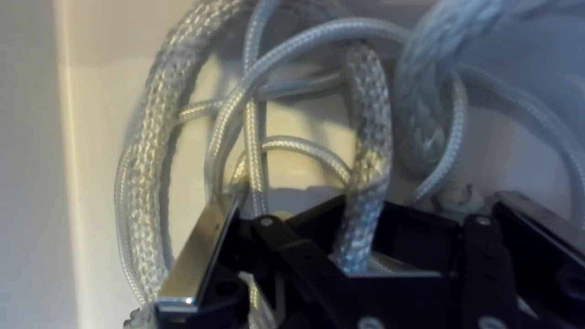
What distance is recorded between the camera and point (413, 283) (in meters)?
0.092

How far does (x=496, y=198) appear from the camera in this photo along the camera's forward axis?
14.0cm

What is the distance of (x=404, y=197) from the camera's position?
5.97 inches

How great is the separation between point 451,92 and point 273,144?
7.8cm

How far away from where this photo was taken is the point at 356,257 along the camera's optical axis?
0.309 ft

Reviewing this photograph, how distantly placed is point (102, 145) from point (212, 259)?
10.9 centimetres

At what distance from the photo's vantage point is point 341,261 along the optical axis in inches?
3.64

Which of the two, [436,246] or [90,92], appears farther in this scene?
[90,92]

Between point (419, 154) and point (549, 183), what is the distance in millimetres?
56

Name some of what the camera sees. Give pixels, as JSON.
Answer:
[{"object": "thick rope", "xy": [148, 169]}, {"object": "strand", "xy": [373, 132]}, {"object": "thin cord", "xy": [315, 37]}]

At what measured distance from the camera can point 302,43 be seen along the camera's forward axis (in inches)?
5.37

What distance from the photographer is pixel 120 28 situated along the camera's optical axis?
0.527 ft

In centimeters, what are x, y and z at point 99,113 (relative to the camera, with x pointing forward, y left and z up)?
(17.0, 9.8, 2.6)

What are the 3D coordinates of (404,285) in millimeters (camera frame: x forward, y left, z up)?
(92, -31, -33)

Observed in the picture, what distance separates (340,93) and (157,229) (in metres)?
0.115

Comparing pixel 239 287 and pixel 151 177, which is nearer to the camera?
pixel 239 287

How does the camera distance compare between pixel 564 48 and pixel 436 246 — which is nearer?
pixel 436 246

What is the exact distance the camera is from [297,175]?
0.162 metres
